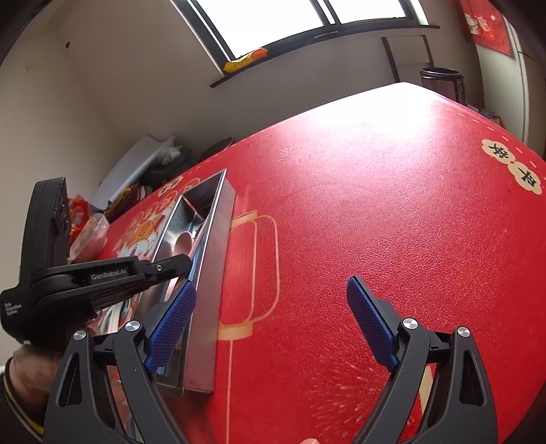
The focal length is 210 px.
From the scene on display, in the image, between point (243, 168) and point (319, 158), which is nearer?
point (319, 158)

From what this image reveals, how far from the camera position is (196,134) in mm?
1145

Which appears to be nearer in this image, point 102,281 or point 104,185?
point 102,281

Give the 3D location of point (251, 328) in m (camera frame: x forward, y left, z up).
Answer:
(0.155, 0.014, -0.081)

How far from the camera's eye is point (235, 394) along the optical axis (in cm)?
11.8

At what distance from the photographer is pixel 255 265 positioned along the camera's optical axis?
0.20 meters

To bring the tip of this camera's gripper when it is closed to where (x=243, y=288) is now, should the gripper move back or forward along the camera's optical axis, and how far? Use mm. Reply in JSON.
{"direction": "forward", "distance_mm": 59}

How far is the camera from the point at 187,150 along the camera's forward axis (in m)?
1.10

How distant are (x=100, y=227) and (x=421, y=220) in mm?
767

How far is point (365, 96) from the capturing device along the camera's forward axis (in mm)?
381

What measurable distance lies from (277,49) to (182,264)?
1.19 meters

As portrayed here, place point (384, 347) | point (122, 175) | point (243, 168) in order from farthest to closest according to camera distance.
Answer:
point (122, 175)
point (243, 168)
point (384, 347)

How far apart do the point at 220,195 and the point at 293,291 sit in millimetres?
152

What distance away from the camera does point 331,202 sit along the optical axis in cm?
21.0

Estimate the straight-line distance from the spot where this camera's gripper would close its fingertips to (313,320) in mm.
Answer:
44

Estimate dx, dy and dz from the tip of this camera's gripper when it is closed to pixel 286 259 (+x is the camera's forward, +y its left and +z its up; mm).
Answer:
(60, -15, 8)

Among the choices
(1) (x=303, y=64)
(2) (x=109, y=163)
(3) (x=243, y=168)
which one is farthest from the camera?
(2) (x=109, y=163)

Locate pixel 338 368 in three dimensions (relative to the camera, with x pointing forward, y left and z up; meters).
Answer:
(0.106, -0.043, -0.089)

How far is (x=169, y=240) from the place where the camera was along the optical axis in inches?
10.26

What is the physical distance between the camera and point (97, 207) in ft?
2.66

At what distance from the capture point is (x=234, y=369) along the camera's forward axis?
0.13 metres

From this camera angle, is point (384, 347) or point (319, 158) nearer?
point (384, 347)

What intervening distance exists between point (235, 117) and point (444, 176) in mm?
1158

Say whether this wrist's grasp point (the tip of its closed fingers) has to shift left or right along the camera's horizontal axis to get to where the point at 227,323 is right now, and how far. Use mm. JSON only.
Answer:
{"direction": "left", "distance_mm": 37}

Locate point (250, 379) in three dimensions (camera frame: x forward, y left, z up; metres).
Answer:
(0.124, 0.014, -0.111)

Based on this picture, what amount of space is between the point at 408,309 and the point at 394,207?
0.10 metres

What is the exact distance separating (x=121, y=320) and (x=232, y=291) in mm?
214
